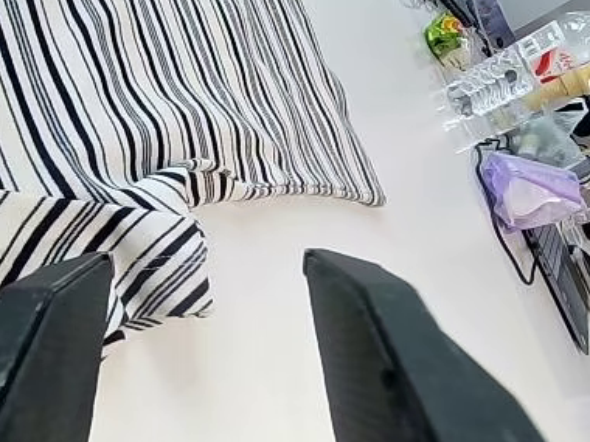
Operator: From this vantage point, how far off is the purple bag at (528, 183)? Answer in cm. Roughly is fine. Tell me briefly.
Robot: Close to 68 cm.
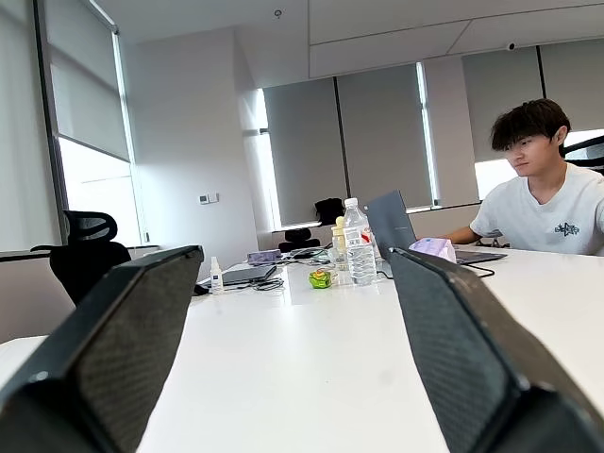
Operator: From this vantage point, how far off is the open laptop at (392, 221)? Answer in cm. Roughly is fine. Tell me briefly.
Robot: Close to 92 cm.
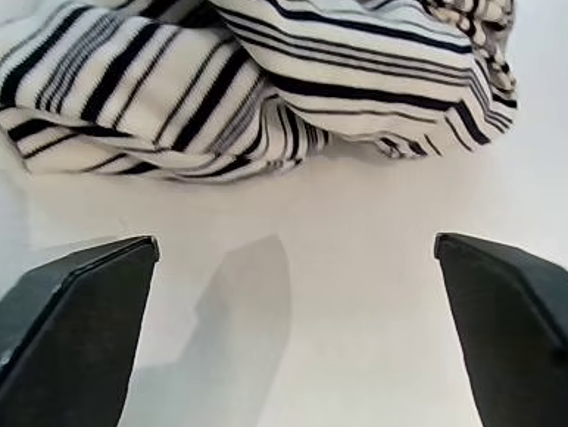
Operator: From this vantage point, how far off is the T-shirt at (305, 16)? Answer in cm. Roughly is fine. Tell me briefly.
Robot: Close to 13 cm.
